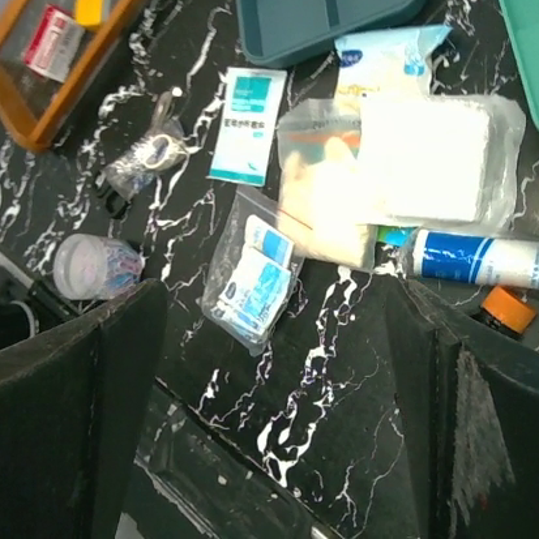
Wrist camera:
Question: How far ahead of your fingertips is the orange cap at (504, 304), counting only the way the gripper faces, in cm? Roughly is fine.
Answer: roughly 8 cm

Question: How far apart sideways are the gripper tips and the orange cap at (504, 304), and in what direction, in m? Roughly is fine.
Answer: 0.13 m to the right

